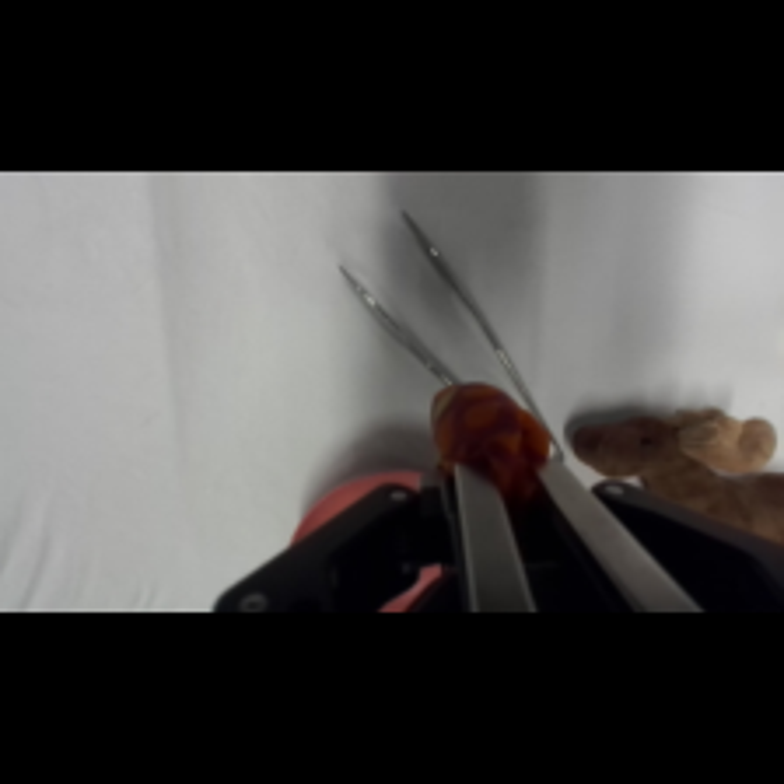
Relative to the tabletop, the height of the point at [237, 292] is 0.0 inches.
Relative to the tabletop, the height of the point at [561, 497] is 9.7 inches.
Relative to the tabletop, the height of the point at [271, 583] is 10.6 inches.
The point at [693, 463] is 1.9 inches above the tabletop.
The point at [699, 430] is 2.0 inches above the tabletop.
